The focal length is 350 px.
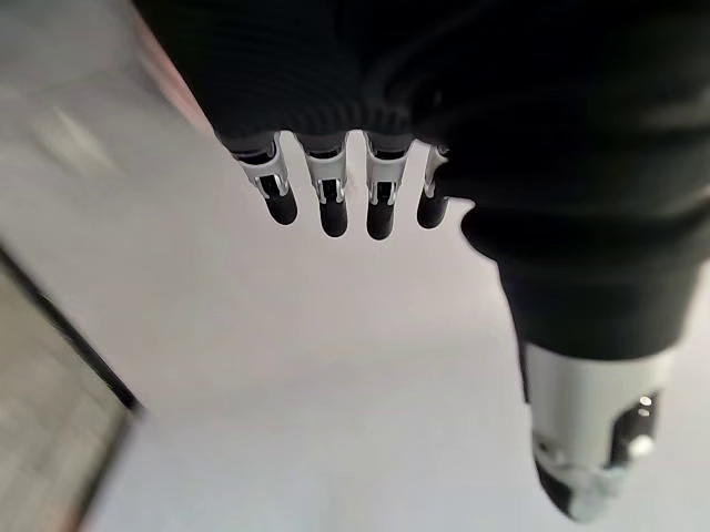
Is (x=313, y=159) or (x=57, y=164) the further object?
(x=57, y=164)

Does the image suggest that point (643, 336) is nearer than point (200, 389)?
Yes

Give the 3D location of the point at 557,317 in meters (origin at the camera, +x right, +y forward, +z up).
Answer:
(0.038, 0.068, -0.006)

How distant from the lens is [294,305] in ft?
3.117

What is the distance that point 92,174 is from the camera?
713 millimetres

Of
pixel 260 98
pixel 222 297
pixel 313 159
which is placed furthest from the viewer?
pixel 222 297

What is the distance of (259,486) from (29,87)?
0.911m

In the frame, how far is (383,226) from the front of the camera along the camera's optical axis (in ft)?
0.594

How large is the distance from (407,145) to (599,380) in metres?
0.079

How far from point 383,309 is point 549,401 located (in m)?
0.900

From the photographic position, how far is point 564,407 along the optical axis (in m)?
0.079

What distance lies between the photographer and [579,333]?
67 millimetres

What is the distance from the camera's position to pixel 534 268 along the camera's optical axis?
65mm

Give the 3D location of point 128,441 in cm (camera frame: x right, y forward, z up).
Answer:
(-60.8, 90.7, -40.4)

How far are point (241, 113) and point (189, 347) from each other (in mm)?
1072

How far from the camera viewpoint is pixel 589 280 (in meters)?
0.060

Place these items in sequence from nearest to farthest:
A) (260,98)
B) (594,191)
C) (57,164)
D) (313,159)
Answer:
1. (594,191)
2. (260,98)
3. (313,159)
4. (57,164)

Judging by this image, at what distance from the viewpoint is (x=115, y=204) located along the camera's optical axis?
0.754m

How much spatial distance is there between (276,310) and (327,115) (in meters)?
0.913

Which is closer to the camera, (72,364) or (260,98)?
(260,98)

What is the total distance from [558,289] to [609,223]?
15mm

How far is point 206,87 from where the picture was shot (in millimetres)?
69

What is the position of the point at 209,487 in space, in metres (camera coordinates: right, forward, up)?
(-0.351, 0.802, -0.462)
